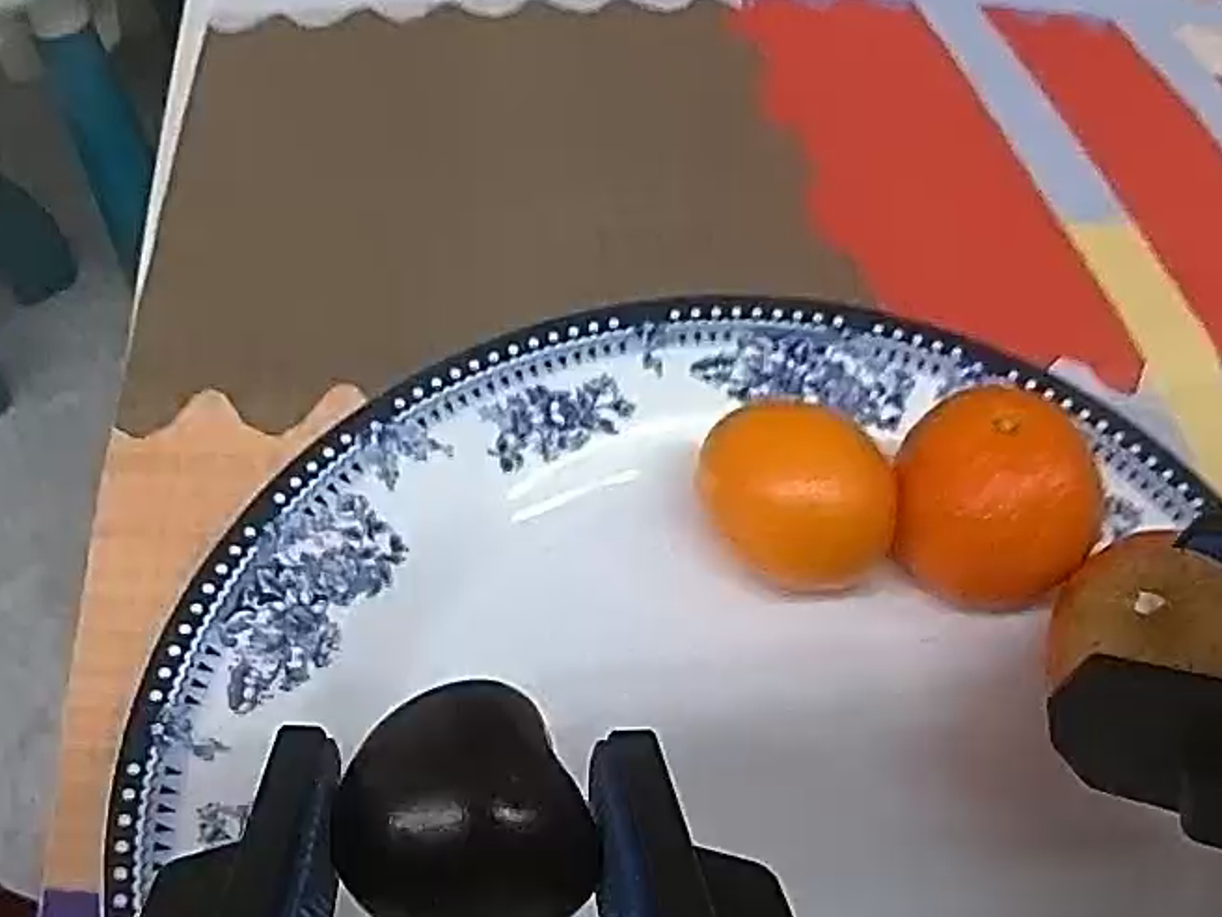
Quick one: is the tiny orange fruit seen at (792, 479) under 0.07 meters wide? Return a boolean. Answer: true
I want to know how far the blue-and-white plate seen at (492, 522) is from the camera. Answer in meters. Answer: 0.203 meters
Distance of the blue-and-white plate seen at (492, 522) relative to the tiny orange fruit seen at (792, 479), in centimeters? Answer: 5.4 centimeters
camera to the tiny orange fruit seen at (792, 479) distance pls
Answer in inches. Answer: 7.1 inches
